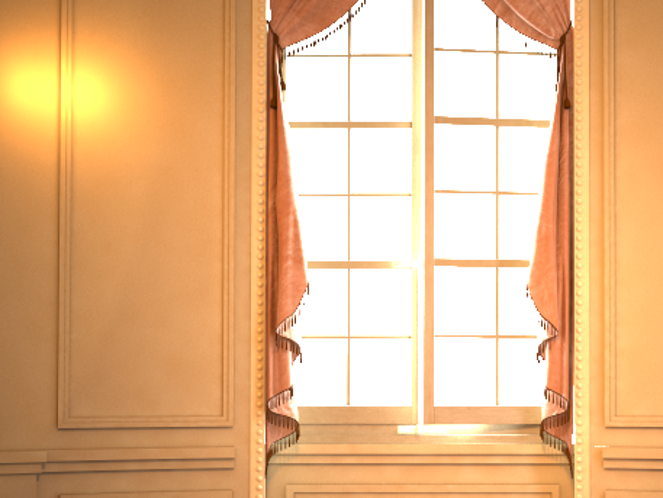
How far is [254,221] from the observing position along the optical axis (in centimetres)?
554

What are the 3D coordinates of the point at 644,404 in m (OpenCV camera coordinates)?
(1.29, 0.64, 5.19)

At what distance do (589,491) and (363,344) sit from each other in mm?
1194

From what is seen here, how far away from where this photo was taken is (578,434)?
17.3 feet

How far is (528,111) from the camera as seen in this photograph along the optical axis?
5682 millimetres

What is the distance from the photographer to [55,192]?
5.39 m

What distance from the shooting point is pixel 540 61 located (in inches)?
225

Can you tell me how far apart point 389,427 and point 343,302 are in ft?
1.93

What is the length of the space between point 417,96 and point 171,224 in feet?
3.99

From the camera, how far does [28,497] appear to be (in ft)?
17.0

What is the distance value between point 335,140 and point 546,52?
101 cm

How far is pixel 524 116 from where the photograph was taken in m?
5.68

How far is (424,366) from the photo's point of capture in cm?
552

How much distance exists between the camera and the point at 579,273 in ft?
17.5

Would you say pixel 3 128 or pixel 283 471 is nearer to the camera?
pixel 3 128

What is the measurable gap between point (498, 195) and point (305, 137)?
900 millimetres

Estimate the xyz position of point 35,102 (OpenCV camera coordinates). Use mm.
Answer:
(-1170, -577, 5400)

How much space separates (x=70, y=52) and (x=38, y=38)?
0.43 ft

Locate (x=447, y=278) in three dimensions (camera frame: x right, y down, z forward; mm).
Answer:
(504, 125, 5589)

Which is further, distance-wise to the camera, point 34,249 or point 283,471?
point 283,471
